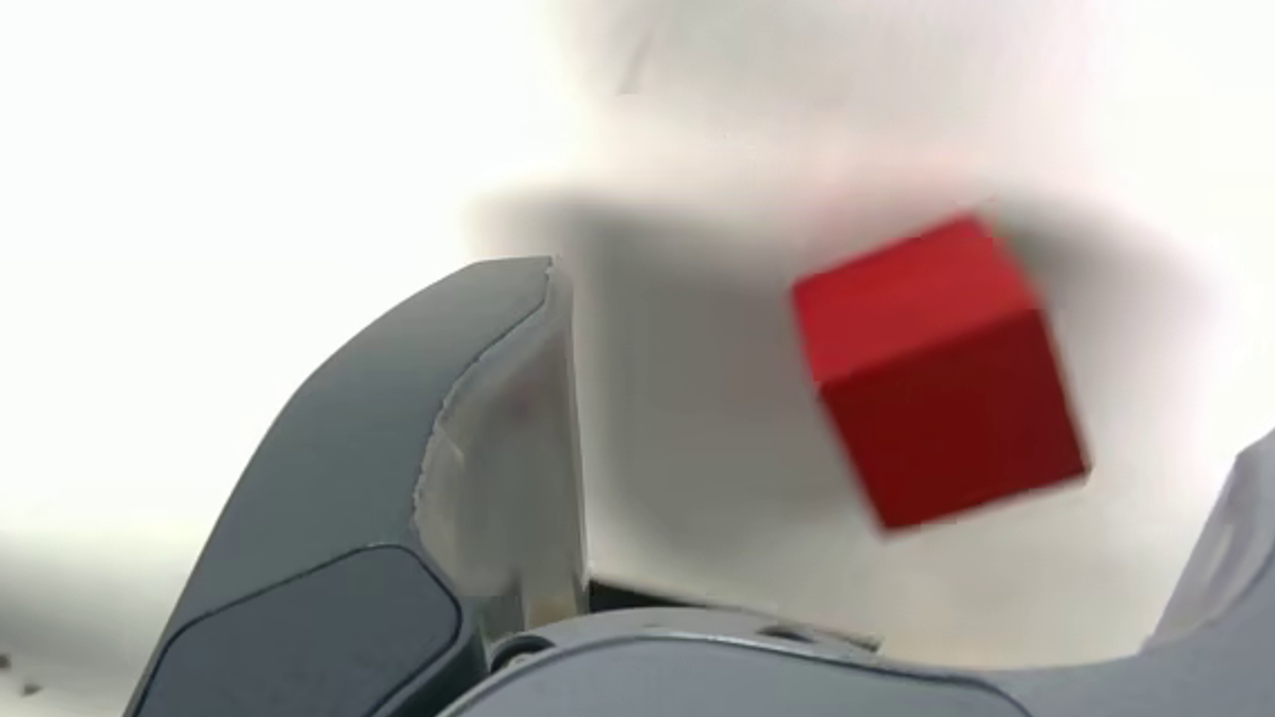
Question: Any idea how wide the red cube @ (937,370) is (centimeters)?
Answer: Around 3.8 cm

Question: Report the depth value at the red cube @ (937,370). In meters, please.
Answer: Around 0.148 m

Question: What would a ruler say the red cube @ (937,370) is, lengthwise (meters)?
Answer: Around 0.053 m

